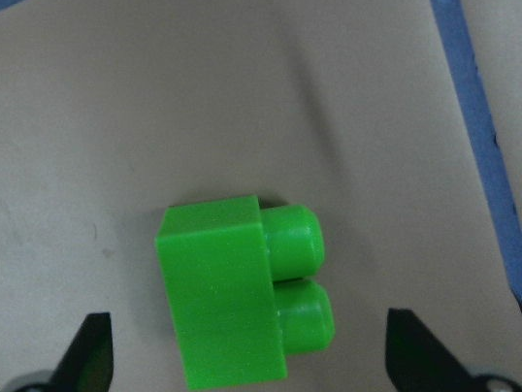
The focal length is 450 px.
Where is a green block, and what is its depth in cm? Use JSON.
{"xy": [229, 253], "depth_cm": 15.5}
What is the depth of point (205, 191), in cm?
18.2
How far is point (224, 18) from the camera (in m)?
0.165
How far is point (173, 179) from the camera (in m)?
0.181
